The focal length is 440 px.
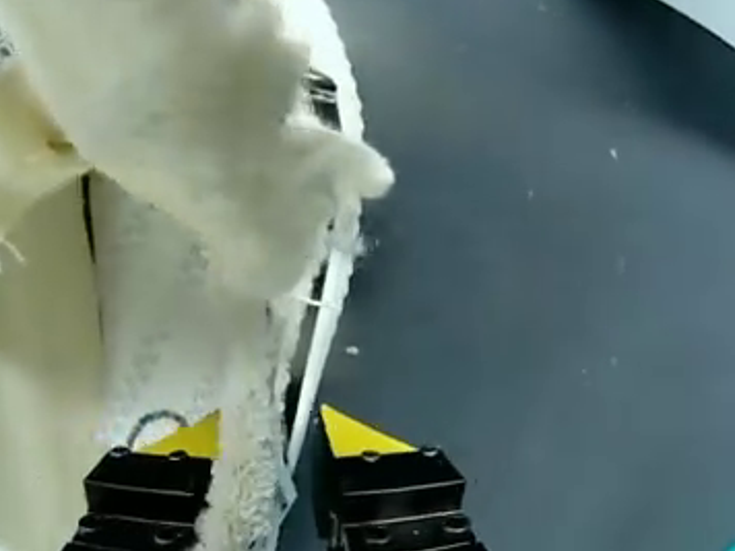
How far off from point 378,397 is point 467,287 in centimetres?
5.0

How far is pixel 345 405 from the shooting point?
151 mm

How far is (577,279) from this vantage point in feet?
0.54

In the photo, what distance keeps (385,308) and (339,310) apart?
0.02 m

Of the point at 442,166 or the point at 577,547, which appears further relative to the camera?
the point at 577,547

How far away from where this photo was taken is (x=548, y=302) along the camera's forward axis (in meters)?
0.16

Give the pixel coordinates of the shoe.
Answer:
(32, 182)

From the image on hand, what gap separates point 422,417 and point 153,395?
9.4cm

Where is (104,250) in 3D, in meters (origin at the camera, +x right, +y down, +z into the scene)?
(-0.083, -0.008, 0.121)

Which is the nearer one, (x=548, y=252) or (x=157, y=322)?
(x=157, y=322)

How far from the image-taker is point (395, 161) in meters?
0.15

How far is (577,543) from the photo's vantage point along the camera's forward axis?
0.573 feet

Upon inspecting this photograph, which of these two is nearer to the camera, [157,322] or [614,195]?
[157,322]

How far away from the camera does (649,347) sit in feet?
0.57

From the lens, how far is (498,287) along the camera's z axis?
159 millimetres

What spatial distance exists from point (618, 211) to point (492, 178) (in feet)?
0.21

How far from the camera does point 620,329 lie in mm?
170

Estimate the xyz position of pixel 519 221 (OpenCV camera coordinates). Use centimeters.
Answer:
(5.8, -2.0, 15.9)
